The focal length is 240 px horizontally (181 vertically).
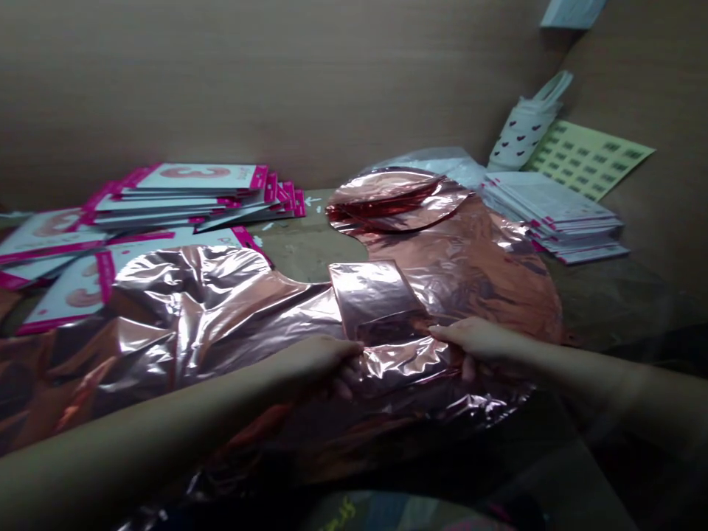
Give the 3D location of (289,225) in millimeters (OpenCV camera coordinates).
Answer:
(-124, -105, 493)

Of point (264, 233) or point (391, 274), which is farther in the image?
point (264, 233)

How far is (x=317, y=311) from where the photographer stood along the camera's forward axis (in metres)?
0.339

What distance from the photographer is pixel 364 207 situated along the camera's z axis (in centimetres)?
49.4

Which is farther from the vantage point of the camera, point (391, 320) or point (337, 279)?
point (337, 279)

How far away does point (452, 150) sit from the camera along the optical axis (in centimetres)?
53.0

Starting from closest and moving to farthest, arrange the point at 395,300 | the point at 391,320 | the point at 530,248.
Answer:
the point at 391,320 → the point at 395,300 → the point at 530,248

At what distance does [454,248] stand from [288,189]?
1.277ft

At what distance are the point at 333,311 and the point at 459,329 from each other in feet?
0.556

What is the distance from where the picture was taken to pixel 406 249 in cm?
41.9

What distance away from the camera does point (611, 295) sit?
0.317 m

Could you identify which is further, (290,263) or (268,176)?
(268,176)

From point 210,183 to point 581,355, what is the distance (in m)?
0.579

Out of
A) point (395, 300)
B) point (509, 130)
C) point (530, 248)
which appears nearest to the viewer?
point (395, 300)

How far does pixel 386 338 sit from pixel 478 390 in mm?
124

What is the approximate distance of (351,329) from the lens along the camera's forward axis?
0.299m

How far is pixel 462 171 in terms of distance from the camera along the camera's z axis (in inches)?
19.28

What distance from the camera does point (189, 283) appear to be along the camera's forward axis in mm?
366

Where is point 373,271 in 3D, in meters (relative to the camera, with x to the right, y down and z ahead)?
(0.031, 0.013, 0.358)

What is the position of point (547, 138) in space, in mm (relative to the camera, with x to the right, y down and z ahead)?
(417, -364, 462)

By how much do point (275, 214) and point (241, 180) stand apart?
0.092 m

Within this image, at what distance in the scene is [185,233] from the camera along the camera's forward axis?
1.482 feet

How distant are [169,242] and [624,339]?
0.695m
